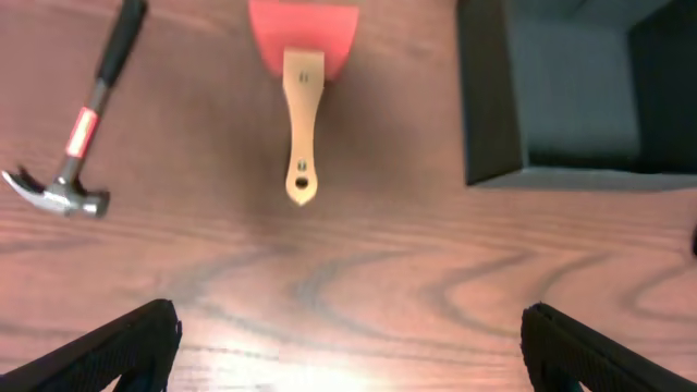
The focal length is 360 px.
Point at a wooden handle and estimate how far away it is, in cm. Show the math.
Location: (302, 98)
Edge pixels: (303, 50), (303, 205)
Apparent size = 205 - 50 = 155 px
Real size ~ 13.1 cm
Depth = focal length * real size / apparent size = 360 * 13.1 / 155 = 30.4 cm
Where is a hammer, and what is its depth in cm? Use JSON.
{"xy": [83, 131], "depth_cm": 26.1}
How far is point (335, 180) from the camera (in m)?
0.300
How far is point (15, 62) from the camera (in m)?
0.269
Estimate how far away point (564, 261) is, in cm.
32.6
